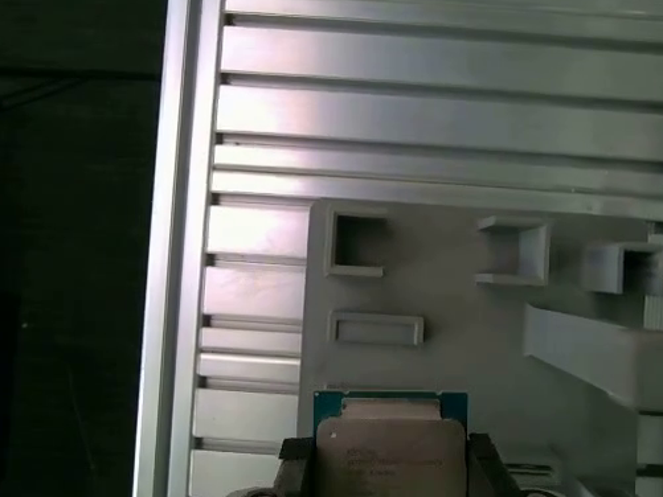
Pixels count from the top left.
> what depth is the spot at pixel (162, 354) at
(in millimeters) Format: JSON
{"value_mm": 345}
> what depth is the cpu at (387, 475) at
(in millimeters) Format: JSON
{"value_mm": 147}
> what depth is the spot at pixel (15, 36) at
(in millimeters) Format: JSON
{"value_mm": 1264}
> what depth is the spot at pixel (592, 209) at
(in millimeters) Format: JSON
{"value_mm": 335}
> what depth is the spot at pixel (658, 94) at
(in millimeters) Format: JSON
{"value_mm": 335}
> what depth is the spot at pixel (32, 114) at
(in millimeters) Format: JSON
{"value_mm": 1239}
